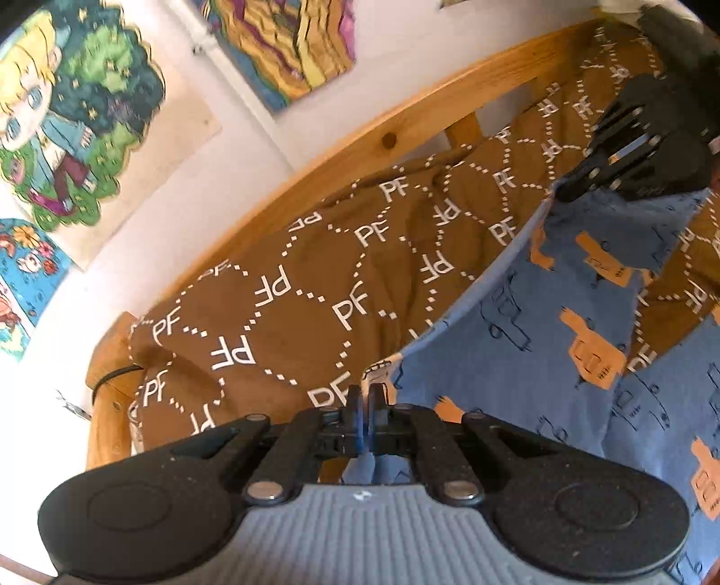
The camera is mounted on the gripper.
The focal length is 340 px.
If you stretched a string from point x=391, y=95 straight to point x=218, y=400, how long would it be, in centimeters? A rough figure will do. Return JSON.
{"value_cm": 40}
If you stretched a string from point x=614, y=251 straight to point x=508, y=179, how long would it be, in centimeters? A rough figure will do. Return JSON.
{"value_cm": 15}
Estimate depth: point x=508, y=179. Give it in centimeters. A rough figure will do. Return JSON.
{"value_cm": 34}
